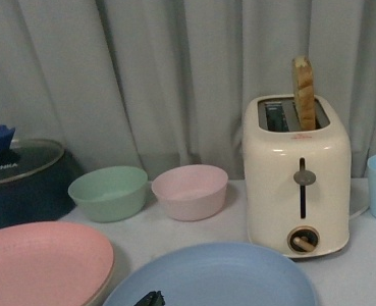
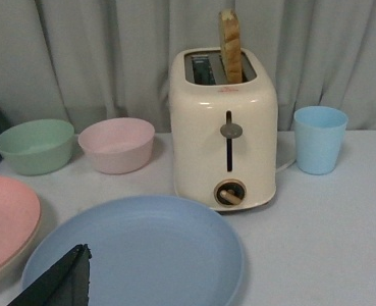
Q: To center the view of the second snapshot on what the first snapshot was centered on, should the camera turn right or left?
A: left
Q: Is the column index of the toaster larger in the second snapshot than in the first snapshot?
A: no
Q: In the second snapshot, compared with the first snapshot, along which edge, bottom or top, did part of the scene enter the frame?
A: bottom
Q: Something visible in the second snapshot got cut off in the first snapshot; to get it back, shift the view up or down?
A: down
